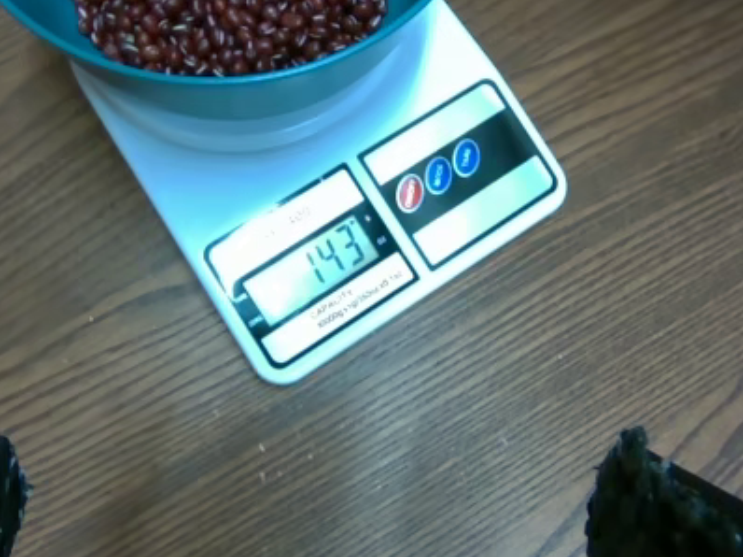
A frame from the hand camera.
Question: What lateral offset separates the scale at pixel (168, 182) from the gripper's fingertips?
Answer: Left 60 mm

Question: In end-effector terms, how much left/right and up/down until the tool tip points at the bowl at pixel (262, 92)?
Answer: Left 16 mm, then up 38 mm

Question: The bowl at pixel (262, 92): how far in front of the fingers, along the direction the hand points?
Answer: 108 mm

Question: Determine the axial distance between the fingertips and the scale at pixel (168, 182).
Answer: 160 mm

